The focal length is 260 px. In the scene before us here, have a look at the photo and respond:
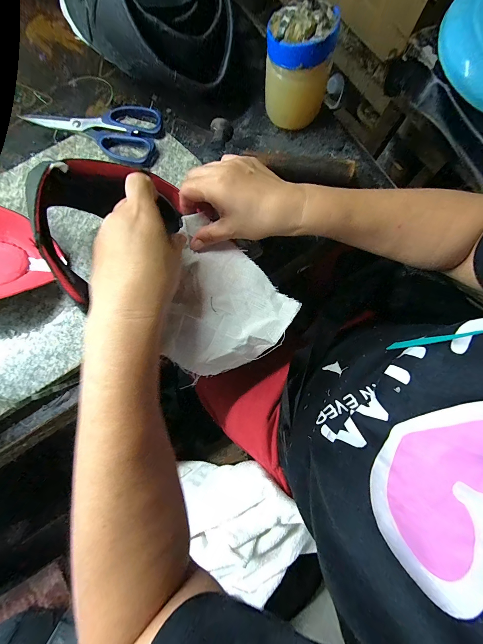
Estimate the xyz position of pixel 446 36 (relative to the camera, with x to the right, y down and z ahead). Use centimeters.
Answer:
(35.5, -49.5, 45.6)

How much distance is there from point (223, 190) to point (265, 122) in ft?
0.660

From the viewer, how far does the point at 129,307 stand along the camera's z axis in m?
0.172

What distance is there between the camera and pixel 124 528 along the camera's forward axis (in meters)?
0.161

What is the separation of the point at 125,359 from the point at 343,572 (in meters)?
0.199

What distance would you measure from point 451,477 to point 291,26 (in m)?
0.413

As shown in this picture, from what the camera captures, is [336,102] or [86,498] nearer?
[86,498]

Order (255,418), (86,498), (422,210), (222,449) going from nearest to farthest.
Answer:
(86,498), (422,210), (255,418), (222,449)

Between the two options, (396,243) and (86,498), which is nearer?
(86,498)

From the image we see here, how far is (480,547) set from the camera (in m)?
0.132

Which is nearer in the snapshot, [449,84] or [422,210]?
[422,210]

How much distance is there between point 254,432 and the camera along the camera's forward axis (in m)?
0.435

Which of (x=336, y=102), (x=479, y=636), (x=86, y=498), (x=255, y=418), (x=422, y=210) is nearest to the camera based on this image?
(x=479, y=636)

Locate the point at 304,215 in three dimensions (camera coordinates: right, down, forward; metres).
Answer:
(0.060, -0.102, 0.250)

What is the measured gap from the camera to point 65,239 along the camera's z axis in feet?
1.060

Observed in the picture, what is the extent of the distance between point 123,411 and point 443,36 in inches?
29.97

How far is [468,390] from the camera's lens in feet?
0.610

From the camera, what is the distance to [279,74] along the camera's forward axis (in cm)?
29.5

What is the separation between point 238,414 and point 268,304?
0.250 meters

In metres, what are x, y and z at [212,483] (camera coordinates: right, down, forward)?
(-0.050, 0.282, 0.458)

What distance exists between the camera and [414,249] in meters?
0.275

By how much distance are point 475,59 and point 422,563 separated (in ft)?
2.311

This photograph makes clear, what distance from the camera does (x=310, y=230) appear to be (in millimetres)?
260
